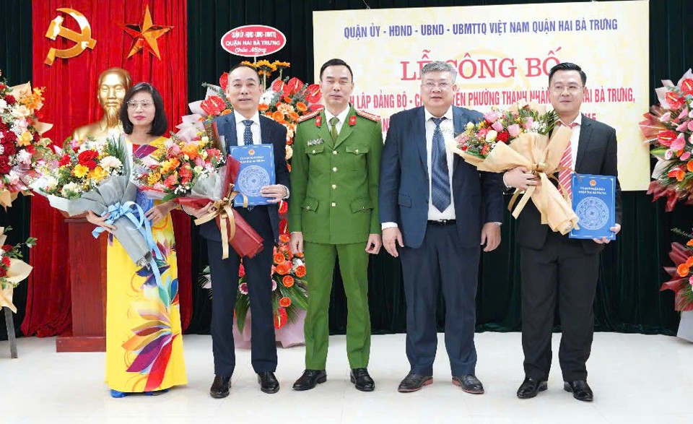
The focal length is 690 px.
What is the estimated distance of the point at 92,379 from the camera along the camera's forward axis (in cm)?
388

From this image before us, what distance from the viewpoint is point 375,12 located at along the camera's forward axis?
495cm

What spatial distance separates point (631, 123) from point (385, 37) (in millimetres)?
1833

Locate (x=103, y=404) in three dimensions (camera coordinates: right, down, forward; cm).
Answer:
(-119, 94, 338)

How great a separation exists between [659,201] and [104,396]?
3.95 m

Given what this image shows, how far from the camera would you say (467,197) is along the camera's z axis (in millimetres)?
3406

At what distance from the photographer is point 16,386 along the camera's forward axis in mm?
3785

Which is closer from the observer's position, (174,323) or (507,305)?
(174,323)

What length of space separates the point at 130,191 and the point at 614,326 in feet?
11.8

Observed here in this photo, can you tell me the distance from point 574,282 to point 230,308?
1676mm

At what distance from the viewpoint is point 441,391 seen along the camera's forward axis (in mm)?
3480

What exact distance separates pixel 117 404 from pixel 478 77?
319 centimetres

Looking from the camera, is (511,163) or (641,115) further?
(641,115)

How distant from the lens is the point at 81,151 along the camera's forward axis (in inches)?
129

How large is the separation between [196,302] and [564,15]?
3362mm

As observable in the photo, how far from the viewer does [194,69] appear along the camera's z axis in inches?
200

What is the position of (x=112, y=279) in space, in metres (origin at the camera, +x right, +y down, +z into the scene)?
(-1.17, 0.34, 3.46)

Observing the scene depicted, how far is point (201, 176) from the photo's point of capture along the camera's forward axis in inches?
125

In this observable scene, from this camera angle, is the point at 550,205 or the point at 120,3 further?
the point at 120,3

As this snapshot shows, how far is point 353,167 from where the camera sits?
3.48 m

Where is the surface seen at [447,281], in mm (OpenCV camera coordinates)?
(511, 349, 3482)
